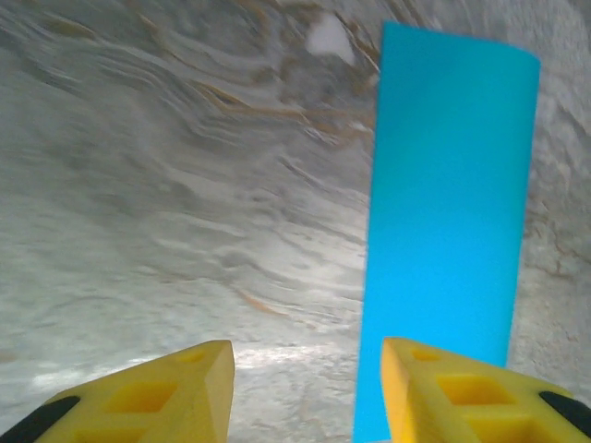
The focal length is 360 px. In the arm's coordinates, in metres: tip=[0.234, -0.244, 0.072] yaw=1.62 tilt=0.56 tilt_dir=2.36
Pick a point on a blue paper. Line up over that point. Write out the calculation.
Blue paper: at (456, 101)
Where the gripper would land: (244, 298)
Offset right in the picture ≈ 0.106 m
Offset up in the picture ≈ 0.088 m
Picture right, in the arm's axes = (cos(yaw), sin(yaw)) = (cos(1.62), sin(1.62)) = (-0.049, 0.999)
Picture up, in the arm's axes = (-sin(yaw), cos(yaw)) = (-0.999, -0.049)
Move = offset right · picture right + offset up · picture up = 0.106 · (-0.049, 0.999) + 0.088 · (-0.999, -0.049) = (-0.093, 0.102) m
New position = tip + move = (0.234, -0.244) + (-0.093, 0.102) = (0.141, -0.142) m
Length of the move = √((-0.093)² + 0.102²) = 0.138 m
Lined up before the move (within 0.02 m)? 0.138 ≥ 0.02, so no
